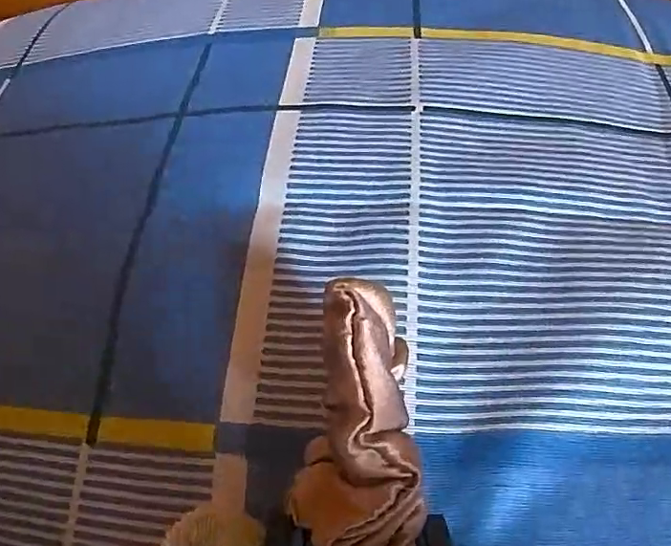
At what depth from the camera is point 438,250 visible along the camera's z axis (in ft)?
0.50

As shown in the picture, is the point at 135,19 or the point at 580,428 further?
the point at 135,19

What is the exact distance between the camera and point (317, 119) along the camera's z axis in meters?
0.18

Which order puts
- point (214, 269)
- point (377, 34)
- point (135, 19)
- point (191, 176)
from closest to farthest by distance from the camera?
point (214, 269)
point (191, 176)
point (377, 34)
point (135, 19)

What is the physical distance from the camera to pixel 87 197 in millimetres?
175

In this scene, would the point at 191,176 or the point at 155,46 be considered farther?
the point at 155,46

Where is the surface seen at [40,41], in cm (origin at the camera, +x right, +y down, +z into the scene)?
(-13.9, -11.6, 24.1)

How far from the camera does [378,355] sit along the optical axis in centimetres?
11.5

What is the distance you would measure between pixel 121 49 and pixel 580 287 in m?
0.20

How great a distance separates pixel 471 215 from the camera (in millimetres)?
159

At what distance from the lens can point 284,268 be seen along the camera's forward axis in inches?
6.04

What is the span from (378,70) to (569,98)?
66mm

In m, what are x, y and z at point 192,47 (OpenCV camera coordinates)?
(-0.056, -0.091, 0.218)

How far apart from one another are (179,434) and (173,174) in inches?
3.30

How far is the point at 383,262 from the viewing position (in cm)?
15.2

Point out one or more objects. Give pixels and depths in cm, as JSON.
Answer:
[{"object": "bed", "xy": [609, 285], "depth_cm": 14.3}, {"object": "shiny beige satin scrunchie", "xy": [370, 438], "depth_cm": 10.8}]

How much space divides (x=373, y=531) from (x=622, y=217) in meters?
0.12

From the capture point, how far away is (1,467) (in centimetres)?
12.7
